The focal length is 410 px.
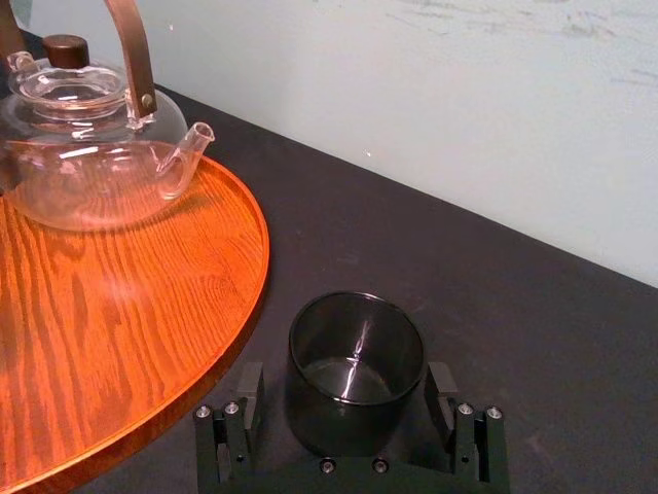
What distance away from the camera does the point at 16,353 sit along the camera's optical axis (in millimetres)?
227

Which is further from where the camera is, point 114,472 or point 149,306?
point 149,306

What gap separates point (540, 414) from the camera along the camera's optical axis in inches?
9.41

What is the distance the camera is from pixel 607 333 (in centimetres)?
29.6

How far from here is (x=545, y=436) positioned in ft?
0.750

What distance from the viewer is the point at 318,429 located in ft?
0.626

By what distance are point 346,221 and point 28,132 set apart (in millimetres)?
243

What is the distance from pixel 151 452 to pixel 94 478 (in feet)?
0.083

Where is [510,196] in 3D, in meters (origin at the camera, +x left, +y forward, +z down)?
(-0.167, 0.377, -0.054)

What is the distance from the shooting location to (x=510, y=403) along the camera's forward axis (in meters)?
0.242

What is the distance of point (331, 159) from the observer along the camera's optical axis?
0.450m

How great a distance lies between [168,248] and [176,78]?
0.334m

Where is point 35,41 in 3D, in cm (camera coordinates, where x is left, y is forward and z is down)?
(46.6, 63.3, -33.4)

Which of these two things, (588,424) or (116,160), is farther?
(116,160)

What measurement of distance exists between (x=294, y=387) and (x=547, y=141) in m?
0.292

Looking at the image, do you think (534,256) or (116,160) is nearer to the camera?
(116,160)

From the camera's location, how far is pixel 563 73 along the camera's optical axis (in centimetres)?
30.6
